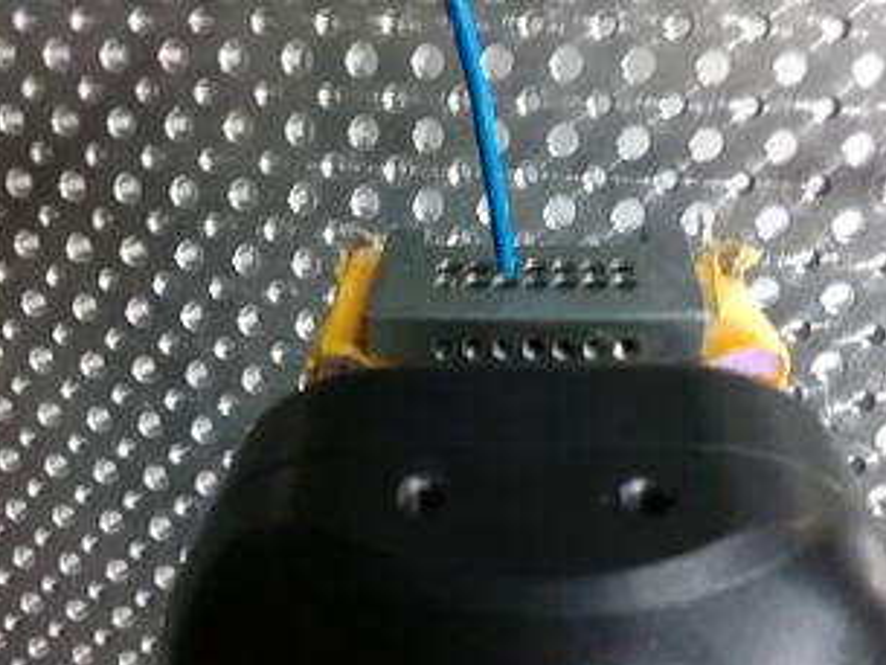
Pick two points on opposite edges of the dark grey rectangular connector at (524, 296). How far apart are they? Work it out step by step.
Physical size: about 4.3 cm
Edge pixels: (373, 296), (701, 296)
Apparent size = 701 - 373 = 328 px
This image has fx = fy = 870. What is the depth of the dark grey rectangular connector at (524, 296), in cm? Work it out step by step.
Depth = focal length * physical size / apparent size = 870 * 4.3 / 328 = 11.4 cm
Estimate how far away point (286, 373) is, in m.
0.29
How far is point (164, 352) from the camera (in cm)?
29.6
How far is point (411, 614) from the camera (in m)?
0.07
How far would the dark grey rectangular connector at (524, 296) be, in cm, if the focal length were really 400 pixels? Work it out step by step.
Depth = focal length * physical size / apparent size = 400 * 4.3 / 328 = 5.2 cm
